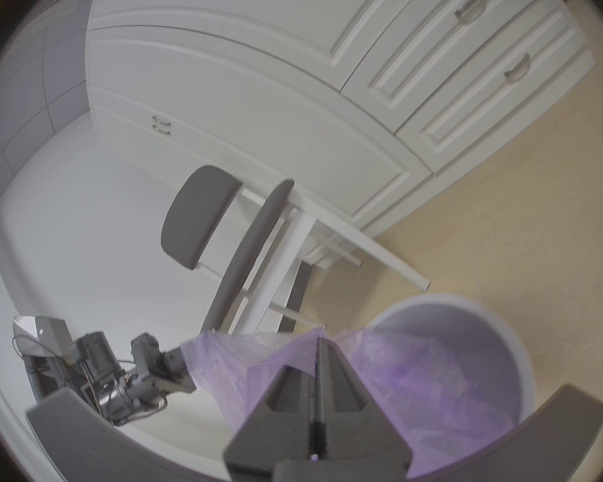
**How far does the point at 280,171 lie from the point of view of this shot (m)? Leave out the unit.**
0.643

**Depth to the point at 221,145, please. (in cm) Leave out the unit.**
61.6

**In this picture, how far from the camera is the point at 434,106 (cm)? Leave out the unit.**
32.7

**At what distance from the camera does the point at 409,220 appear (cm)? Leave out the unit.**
60.3

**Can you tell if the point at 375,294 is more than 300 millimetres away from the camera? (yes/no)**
yes

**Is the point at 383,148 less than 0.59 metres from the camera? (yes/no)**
yes

